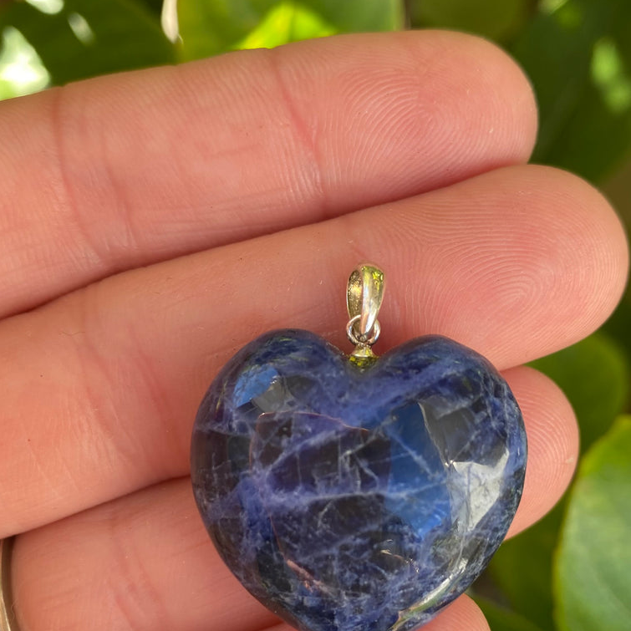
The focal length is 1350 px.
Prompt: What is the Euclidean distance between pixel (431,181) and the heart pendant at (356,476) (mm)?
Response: 43 millimetres

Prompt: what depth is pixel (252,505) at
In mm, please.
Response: 139 millimetres

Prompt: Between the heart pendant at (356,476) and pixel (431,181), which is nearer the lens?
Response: the heart pendant at (356,476)

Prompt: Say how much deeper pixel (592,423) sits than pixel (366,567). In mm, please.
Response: 45 millimetres

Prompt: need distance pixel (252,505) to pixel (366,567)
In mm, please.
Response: 13 millimetres

